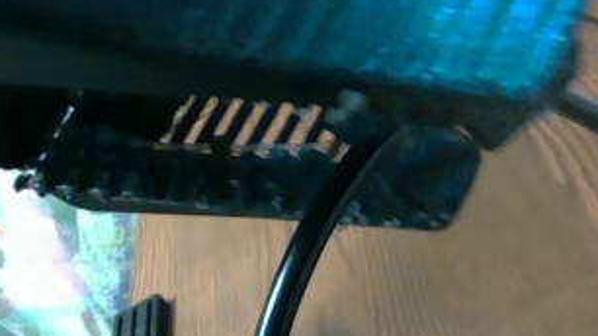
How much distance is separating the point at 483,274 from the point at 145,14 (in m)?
0.47

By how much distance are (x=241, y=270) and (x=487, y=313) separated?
266 mm

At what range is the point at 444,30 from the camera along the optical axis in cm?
6.7

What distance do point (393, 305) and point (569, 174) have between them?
0.565 feet

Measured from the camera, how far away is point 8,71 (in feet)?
0.21

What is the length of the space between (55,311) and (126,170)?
1155 mm

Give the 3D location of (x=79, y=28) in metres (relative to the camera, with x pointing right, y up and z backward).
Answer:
(-0.022, 0.014, -0.062)

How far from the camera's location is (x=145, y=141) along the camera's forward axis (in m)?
0.10

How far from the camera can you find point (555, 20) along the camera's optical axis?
67 millimetres

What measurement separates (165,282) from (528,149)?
399mm

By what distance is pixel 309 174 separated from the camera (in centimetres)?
10.0

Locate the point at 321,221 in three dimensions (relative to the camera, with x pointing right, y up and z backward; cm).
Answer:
(0.3, -0.8, -9.6)

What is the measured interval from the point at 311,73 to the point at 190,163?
1.81 inches

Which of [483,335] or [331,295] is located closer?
[483,335]

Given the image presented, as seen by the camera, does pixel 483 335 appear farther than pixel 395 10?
Yes

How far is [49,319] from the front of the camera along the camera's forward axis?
3.770 ft

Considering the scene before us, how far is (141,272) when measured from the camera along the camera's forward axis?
74.3 centimetres

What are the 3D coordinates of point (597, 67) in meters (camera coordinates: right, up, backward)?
(0.262, 0.087, -0.601)

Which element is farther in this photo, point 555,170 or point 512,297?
point 555,170

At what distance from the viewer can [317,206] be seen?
0.10 metres

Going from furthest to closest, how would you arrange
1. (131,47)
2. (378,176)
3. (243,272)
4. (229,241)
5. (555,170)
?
(229,241) → (243,272) → (555,170) → (378,176) → (131,47)

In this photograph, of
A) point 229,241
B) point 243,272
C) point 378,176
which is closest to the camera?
point 378,176

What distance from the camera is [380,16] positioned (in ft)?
0.22
